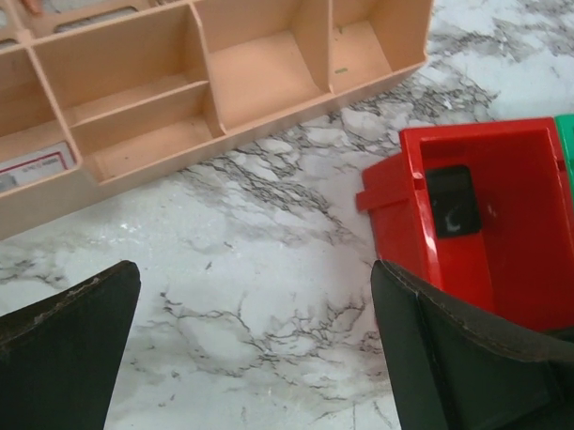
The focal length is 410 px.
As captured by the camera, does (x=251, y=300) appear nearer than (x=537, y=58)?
Yes

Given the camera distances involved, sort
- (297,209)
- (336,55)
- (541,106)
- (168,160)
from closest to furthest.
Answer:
(168,160) < (297,209) < (336,55) < (541,106)

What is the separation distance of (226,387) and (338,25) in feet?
0.93

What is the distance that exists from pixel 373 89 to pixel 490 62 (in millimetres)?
143

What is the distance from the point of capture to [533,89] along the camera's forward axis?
1.243 feet

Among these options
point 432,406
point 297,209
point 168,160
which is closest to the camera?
point 432,406

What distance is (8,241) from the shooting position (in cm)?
24.8

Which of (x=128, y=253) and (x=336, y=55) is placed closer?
(x=128, y=253)

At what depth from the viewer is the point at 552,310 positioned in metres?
0.29

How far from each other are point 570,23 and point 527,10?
0.05 m

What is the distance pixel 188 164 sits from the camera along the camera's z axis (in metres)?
0.28

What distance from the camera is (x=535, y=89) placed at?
379mm

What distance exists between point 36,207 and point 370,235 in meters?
0.23

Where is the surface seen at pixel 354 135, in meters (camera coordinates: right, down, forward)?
(0.053, -0.062, 0.322)

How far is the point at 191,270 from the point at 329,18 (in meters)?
0.18

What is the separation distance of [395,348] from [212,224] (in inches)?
7.29

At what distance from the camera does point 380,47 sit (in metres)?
0.34

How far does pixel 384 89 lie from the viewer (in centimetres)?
32.2

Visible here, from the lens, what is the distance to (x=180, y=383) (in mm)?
265

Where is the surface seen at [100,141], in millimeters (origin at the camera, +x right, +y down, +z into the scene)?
(-114, -45, 244)

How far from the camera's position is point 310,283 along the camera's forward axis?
298mm

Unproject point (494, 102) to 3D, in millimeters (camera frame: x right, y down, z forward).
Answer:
(184, -100, 365)

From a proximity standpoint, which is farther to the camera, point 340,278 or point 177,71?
point 340,278
